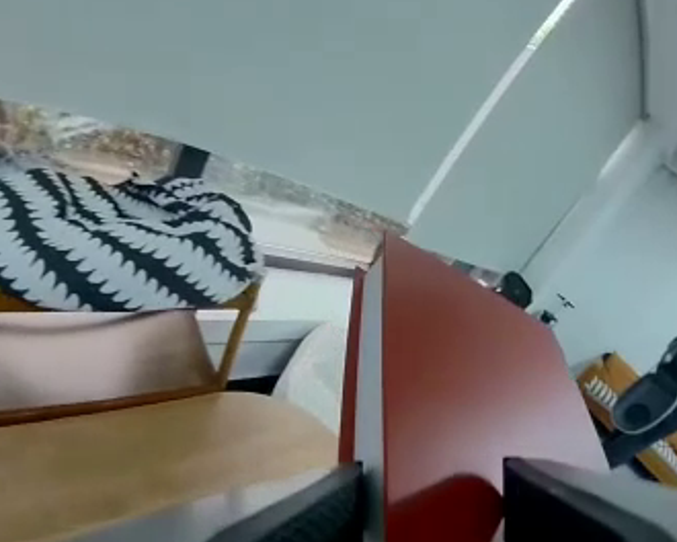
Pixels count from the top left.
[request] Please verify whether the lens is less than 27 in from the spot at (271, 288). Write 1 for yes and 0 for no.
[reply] 0
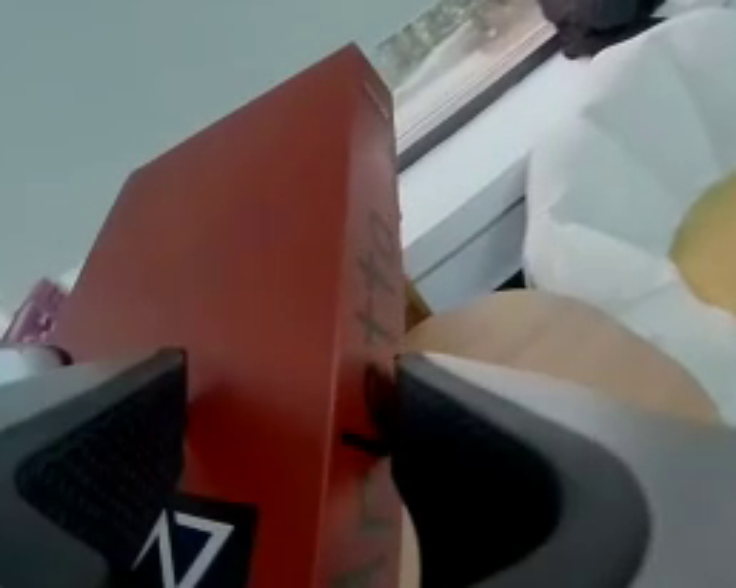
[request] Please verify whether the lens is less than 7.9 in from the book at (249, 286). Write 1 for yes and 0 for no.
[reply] 1
